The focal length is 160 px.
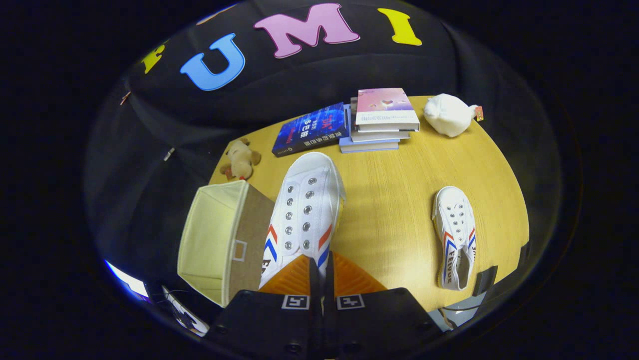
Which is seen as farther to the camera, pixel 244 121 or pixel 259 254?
pixel 244 121

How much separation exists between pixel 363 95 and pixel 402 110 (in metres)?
0.172

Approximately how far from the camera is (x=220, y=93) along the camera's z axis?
22.41 inches

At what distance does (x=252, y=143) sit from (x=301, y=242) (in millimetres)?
715

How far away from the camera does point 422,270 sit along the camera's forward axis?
0.707ft

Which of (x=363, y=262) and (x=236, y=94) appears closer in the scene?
(x=363, y=262)

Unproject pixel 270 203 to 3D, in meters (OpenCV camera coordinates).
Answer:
(-0.112, 0.041, 0.325)

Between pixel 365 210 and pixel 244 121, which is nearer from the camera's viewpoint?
pixel 365 210

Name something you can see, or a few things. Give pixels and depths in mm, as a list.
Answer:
- white plush toy [449, 115]: 296 mm
- white canvas shoe [304, 210]: 155 mm
- dark blue book [310, 130]: 482 mm
- wooden table [399, 200]: 322 mm
- beige fabric storage box [219, 240]: 375 mm
- small brown plush [240, 159]: 566 mm

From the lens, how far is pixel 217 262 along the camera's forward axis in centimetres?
33.7

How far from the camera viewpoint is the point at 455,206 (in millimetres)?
235

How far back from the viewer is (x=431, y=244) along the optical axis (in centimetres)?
24.0

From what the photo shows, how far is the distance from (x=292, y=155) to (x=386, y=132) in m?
0.308

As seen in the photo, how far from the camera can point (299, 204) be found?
16.2 cm

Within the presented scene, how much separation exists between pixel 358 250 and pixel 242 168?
19.56 inches

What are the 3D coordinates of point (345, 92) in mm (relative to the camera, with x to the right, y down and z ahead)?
(95, -492, 629)

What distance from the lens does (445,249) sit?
0.656 ft

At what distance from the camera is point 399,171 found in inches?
14.40
